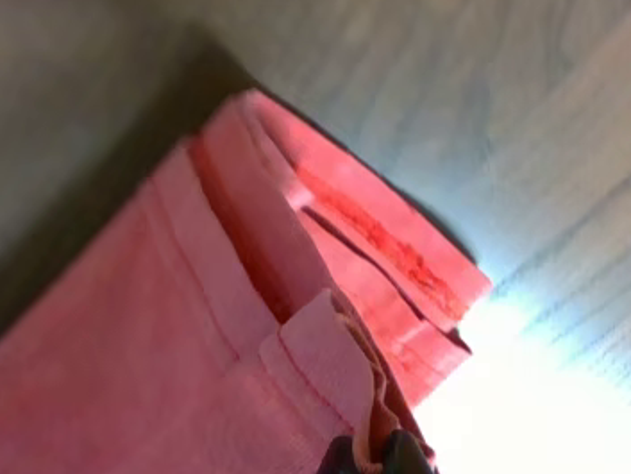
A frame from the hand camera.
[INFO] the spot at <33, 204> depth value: 177 mm
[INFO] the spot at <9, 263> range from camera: 182 mm
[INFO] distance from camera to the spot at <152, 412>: 182 mm
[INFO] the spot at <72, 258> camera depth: 184 mm
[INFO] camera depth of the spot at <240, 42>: 168 mm
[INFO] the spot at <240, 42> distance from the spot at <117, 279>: 78 mm
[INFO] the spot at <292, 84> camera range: 174 mm
